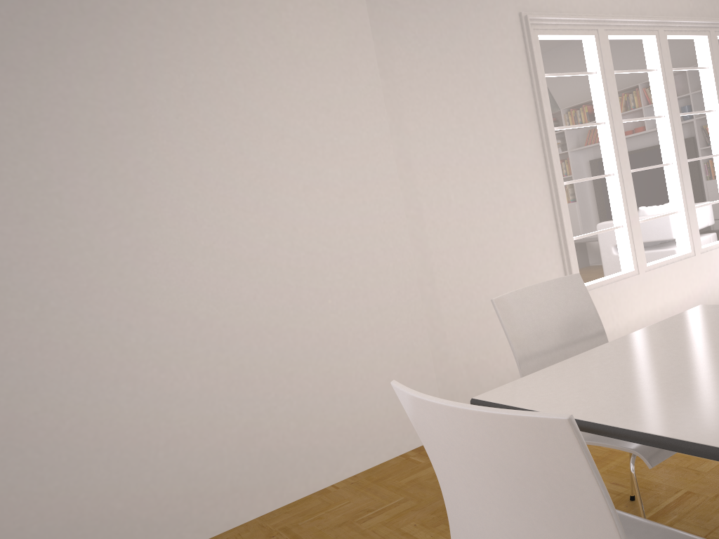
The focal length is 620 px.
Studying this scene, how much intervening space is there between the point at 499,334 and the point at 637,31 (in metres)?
2.88

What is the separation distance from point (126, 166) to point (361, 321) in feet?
4.61

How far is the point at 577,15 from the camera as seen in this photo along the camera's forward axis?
4.65 meters

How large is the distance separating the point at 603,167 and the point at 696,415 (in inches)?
149

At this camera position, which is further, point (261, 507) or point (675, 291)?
point (675, 291)

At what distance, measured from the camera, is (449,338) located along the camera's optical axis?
12.6 feet

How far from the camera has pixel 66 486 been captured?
2541mm

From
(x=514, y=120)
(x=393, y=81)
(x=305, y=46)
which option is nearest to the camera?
(x=305, y=46)

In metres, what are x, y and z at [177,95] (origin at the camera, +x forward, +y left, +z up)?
(2.88, 0.84, 0.74)

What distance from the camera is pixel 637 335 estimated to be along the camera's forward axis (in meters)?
2.13

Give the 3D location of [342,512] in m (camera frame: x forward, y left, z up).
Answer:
(2.84, 0.08, -1.17)

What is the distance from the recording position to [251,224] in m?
3.03

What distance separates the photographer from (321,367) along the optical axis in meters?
3.18

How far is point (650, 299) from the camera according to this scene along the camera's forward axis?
4937 millimetres

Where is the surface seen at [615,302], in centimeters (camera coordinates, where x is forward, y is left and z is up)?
(471, -194, -35)

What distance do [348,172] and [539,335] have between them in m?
1.49

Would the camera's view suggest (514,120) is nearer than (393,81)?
No

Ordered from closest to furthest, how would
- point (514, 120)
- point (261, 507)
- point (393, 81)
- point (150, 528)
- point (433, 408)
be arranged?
point (433, 408)
point (150, 528)
point (261, 507)
point (393, 81)
point (514, 120)

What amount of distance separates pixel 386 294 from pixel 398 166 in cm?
82

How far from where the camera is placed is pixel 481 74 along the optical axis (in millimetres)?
4130

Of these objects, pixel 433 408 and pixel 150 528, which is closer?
pixel 433 408

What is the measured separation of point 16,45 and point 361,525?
2467mm

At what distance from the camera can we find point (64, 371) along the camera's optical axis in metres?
2.56
